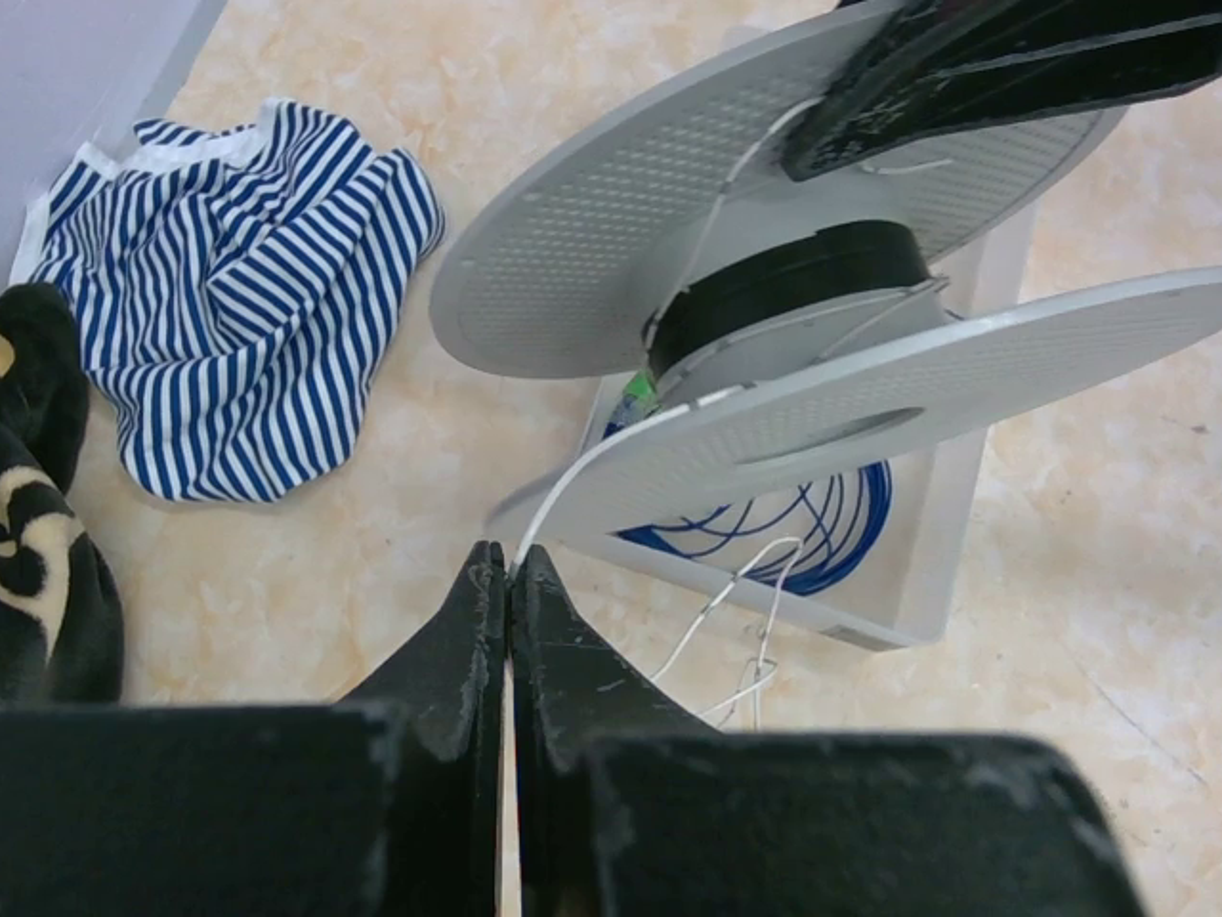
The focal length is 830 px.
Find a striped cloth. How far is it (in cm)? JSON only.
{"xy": [231, 247], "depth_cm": 45.1}
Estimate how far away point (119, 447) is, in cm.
43.0
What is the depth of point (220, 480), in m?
0.426
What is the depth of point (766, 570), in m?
0.407
